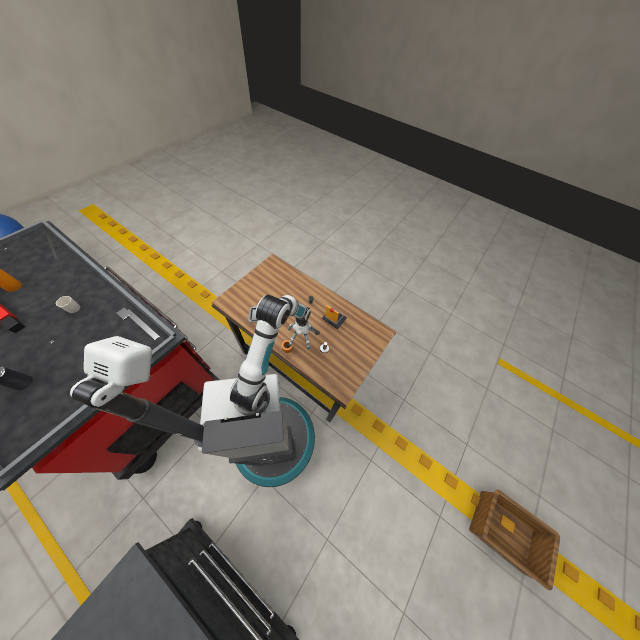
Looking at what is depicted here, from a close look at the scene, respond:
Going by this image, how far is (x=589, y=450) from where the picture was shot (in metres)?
2.14

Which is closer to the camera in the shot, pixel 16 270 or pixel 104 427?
pixel 104 427

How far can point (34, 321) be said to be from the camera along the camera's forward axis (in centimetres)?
133.5

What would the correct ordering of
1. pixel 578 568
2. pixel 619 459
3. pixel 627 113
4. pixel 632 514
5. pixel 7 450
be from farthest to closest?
pixel 627 113 > pixel 619 459 > pixel 632 514 > pixel 578 568 > pixel 7 450

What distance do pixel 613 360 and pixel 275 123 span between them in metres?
6.38

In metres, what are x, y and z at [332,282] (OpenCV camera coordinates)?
(0.148, -0.443, 2.920)

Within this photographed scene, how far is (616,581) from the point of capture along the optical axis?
5.600 feet

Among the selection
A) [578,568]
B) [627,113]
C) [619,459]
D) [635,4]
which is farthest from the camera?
[627,113]

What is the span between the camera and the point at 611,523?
1.88 metres

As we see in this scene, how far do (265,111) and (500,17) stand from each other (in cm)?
416.0

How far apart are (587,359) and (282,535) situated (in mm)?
3387

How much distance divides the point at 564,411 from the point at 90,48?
6.57 meters

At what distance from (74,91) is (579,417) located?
6657 mm

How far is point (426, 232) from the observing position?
351.1 centimetres

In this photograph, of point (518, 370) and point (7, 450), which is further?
point (518, 370)

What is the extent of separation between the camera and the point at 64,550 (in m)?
1.60

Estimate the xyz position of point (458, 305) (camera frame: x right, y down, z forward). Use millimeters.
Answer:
(1608, -168, 2868)

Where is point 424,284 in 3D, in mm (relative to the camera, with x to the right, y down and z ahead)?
(1269, -431, 3000)

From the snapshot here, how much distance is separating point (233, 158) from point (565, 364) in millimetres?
5374

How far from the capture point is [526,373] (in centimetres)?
247.7

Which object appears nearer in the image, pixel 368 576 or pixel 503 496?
pixel 368 576

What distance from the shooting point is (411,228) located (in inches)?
139.17

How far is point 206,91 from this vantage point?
4229 mm
